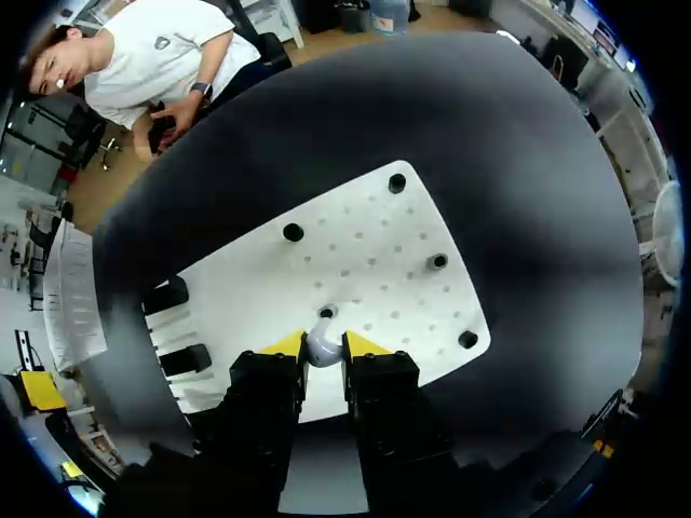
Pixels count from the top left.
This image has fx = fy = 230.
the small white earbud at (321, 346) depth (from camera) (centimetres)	10.2
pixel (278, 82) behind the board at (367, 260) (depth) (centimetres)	4.8
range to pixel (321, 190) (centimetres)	17.2
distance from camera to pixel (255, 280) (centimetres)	16.4
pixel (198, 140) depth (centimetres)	20.9
